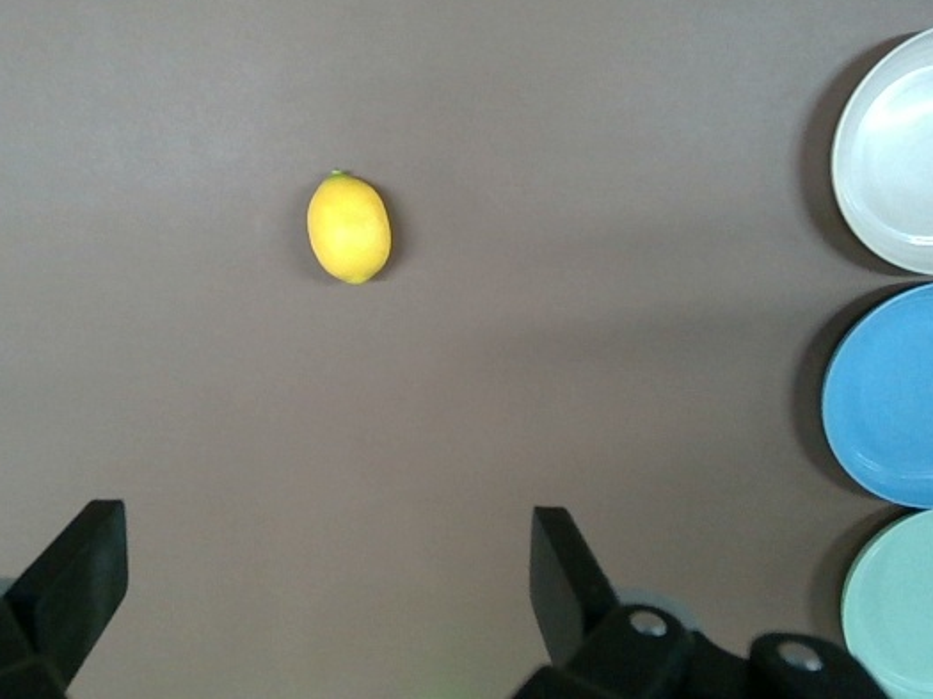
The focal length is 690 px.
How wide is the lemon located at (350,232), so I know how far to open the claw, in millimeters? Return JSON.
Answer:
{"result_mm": 63}
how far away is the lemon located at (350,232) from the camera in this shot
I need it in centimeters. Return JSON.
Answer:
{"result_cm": 52.3}
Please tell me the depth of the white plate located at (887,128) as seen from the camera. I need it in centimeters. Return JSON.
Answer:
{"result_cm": 54.6}
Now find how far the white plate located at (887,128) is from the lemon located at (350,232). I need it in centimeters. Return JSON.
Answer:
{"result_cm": 43.8}
